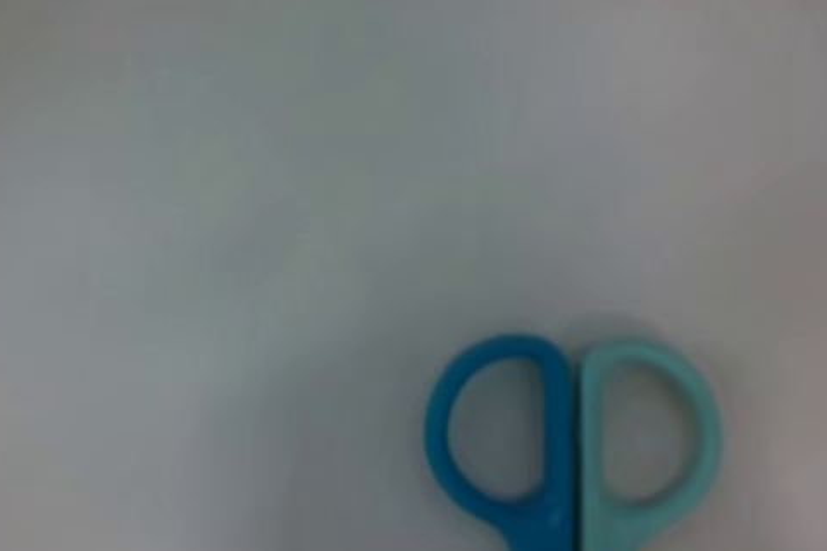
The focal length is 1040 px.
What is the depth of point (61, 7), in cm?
20.0
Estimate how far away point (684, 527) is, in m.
0.191
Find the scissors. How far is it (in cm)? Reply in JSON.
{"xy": [572, 536], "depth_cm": 18.4}
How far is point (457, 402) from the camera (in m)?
0.192
